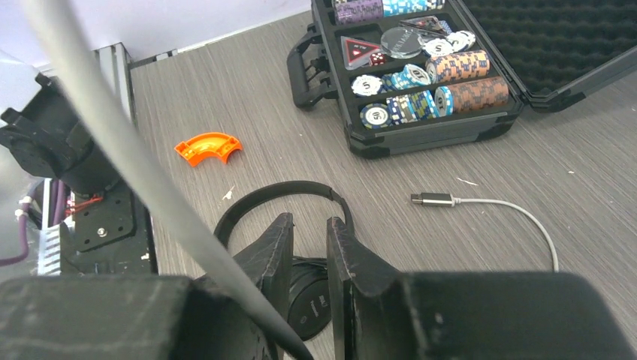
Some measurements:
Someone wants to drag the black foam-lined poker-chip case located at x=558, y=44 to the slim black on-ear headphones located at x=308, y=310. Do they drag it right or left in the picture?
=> left
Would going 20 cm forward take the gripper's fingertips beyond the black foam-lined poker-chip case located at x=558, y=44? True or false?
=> false
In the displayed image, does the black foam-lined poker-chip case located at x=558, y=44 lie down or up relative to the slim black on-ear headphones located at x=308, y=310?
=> up
